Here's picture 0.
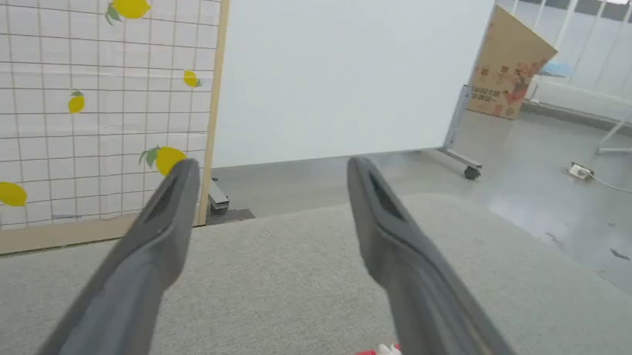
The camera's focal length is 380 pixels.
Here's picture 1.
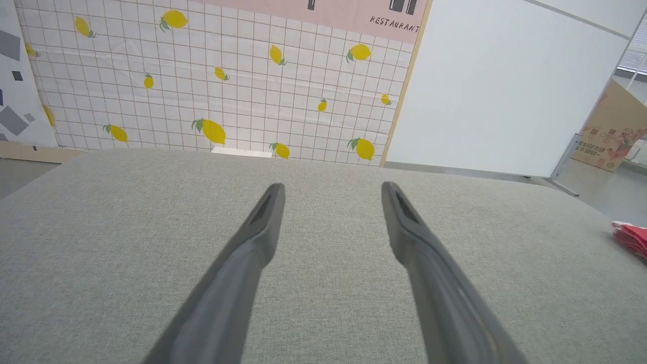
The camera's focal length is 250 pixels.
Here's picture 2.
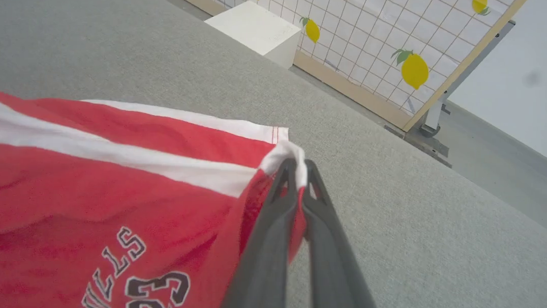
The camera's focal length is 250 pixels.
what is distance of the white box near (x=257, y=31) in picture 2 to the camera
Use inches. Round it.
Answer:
The white box near (x=257, y=31) in picture 2 sits about 29 in away.
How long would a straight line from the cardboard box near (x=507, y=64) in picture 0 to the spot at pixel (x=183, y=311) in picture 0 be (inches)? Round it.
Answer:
I get 117 in.
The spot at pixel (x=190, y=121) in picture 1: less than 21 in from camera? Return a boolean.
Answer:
False
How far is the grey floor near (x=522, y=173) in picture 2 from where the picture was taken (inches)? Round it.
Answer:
Roughly 31 in.
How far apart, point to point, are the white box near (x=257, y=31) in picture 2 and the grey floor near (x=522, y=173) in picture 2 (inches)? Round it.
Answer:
40 in or so.
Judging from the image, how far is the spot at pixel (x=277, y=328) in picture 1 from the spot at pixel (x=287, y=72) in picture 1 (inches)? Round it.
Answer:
They're about 31 in apart.
